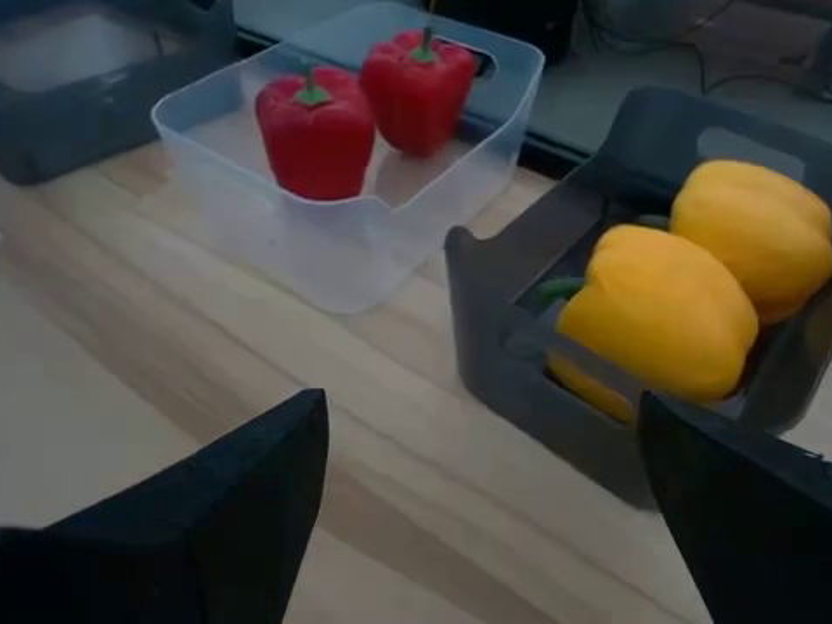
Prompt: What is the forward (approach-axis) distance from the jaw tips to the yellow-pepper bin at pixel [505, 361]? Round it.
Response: Approximately 0.11 metres.

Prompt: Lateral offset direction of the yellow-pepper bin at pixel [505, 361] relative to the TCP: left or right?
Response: Right.

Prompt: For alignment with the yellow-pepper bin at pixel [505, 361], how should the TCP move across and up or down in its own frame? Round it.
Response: Right 0.02 metres and down 0.04 metres.

